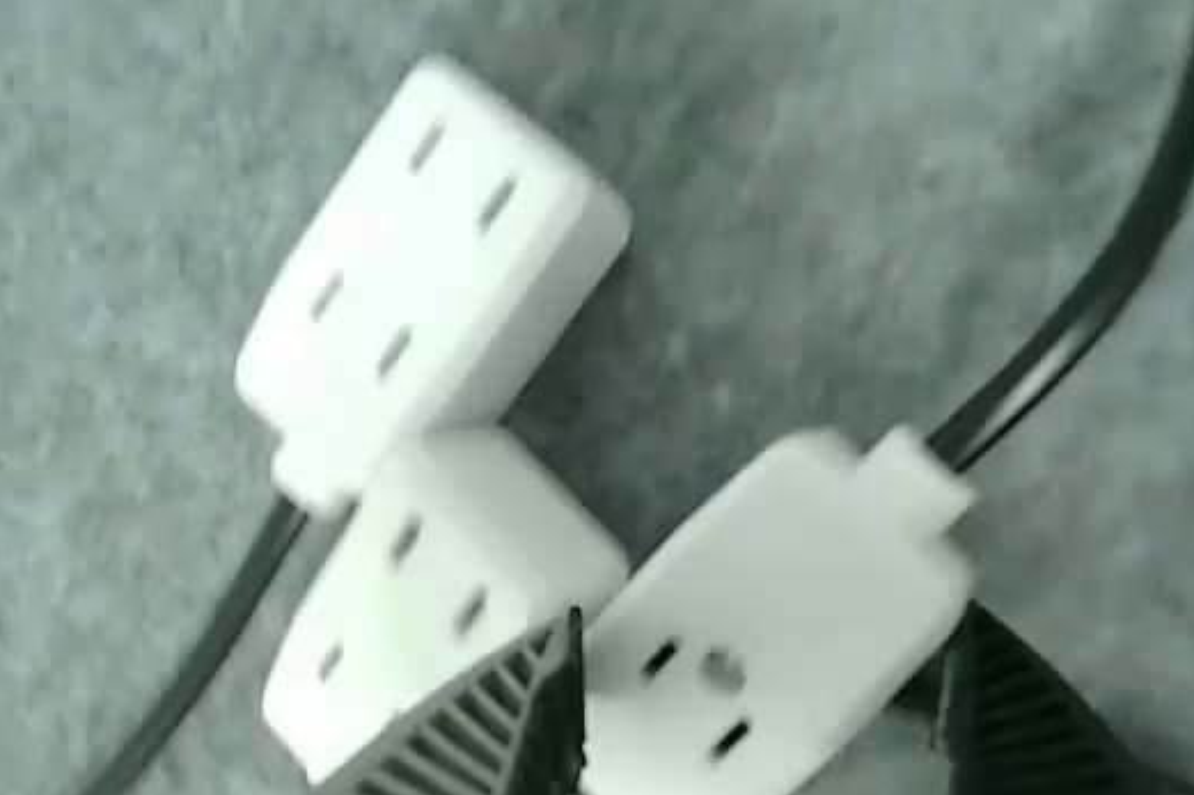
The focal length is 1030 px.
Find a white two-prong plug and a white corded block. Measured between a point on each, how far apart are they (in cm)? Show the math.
White two-prong plug: at (466, 548), depth ≈ 12.7 cm
White corded block: at (807, 589), depth ≈ 11.3 cm
Offset across the image ≈ 4.0 cm
Depth offset = 12.7 − 11.3 = 1.4 cm
Total distance = √(offset across the image² + depth offset²) = √(4.0² + 1.4²) = 4.2 cm
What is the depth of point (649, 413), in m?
0.141
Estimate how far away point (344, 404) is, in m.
0.134
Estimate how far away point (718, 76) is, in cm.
13.5
